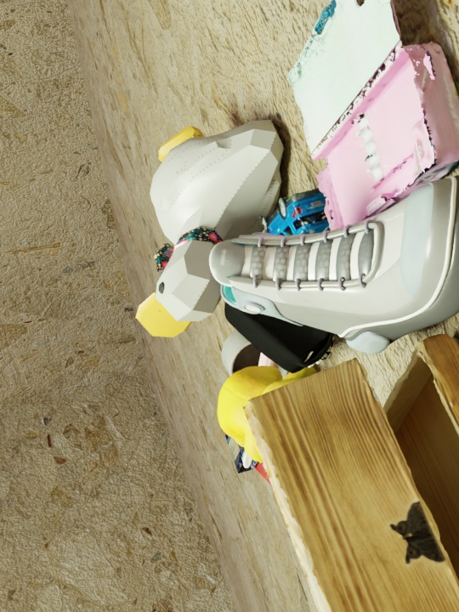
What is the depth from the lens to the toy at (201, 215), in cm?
87.9
